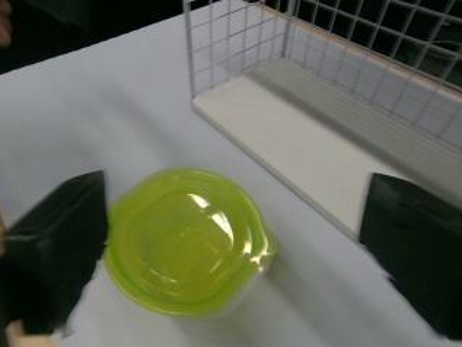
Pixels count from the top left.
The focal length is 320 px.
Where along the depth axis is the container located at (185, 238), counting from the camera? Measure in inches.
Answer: 8.5
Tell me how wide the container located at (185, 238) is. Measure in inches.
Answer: 4.0
